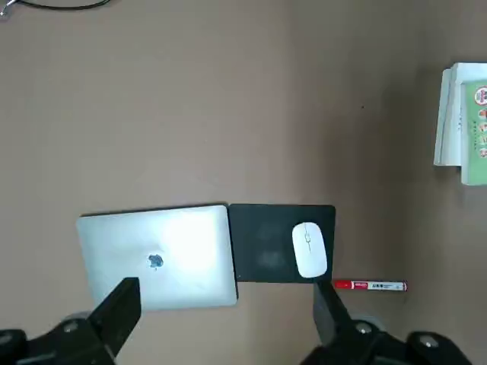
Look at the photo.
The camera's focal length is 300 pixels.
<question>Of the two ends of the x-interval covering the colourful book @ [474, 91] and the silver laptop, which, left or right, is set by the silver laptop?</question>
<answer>Left.</answer>
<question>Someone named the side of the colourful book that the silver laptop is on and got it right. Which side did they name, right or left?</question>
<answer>Left.</answer>
